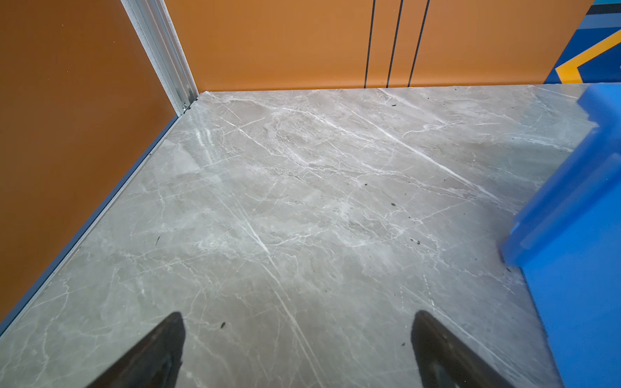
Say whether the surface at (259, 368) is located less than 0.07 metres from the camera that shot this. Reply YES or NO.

NO

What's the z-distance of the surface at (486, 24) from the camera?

approx. 0.344 metres

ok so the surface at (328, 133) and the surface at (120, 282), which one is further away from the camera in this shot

the surface at (328, 133)

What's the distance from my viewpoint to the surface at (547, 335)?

approx. 0.155 metres

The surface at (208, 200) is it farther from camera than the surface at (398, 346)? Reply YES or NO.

YES

